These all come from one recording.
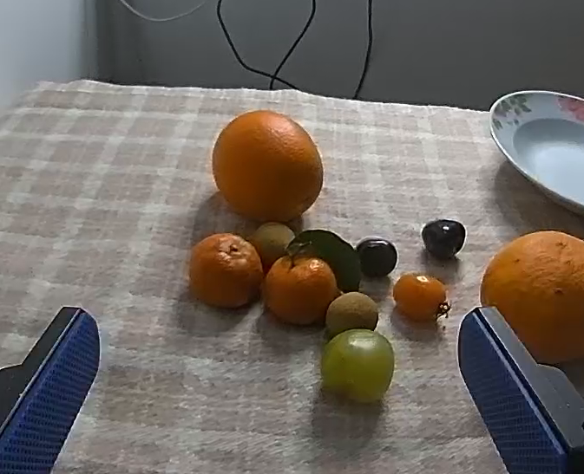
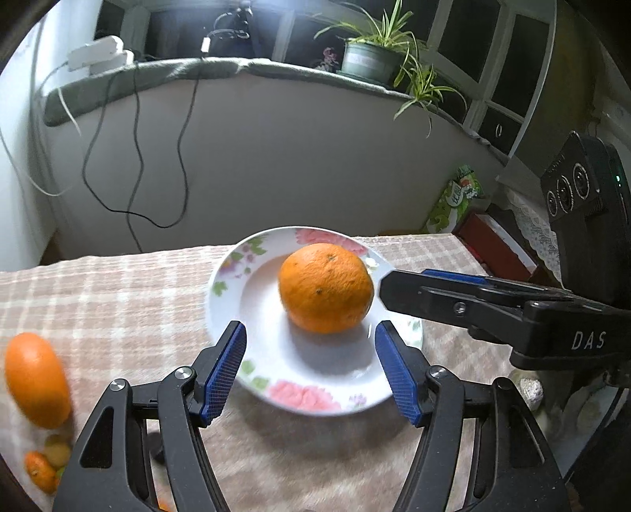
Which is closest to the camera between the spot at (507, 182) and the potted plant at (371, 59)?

The potted plant at (371, 59)

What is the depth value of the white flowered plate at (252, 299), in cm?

19.6 cm

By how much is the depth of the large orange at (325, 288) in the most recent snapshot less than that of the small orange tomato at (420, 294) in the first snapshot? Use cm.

11.2 cm

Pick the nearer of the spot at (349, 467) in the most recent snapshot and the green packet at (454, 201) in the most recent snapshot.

The spot at (349, 467) in the most recent snapshot

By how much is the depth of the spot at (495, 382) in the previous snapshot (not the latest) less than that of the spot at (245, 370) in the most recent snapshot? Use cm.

3.9 cm

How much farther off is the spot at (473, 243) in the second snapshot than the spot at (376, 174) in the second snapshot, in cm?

10.3 cm

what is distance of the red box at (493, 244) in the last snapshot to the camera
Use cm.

64.5 cm

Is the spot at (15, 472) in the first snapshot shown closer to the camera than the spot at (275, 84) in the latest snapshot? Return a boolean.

True

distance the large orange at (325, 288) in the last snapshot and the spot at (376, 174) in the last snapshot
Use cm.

54.8 cm

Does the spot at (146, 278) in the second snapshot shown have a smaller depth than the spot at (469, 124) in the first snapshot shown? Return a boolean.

True

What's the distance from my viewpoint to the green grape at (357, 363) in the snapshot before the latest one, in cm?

22.6 cm

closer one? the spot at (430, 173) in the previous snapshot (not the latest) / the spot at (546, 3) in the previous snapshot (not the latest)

The spot at (430, 173) in the previous snapshot (not the latest)

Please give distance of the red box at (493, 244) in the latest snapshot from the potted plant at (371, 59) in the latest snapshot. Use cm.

67.3 cm

